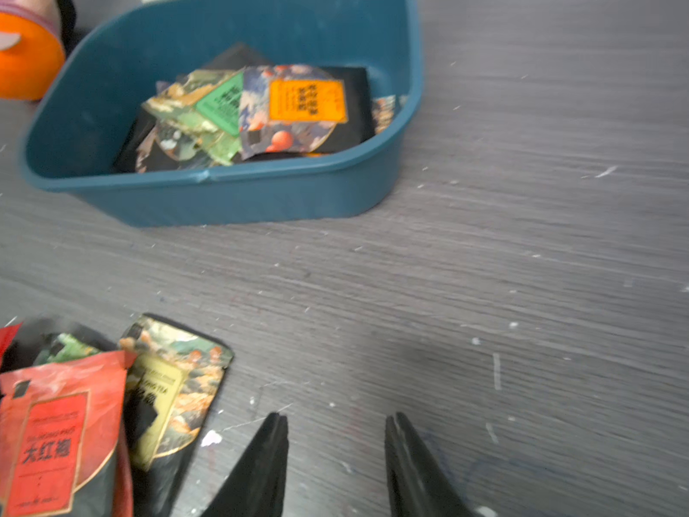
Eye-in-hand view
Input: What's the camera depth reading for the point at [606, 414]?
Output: 5 inches.
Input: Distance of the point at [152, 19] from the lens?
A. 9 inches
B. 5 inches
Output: A
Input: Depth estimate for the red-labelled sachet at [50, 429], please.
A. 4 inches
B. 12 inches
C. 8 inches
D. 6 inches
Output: D
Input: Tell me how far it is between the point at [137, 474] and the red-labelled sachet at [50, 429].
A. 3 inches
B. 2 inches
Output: B
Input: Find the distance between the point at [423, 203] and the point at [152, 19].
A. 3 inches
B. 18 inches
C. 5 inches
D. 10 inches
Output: D
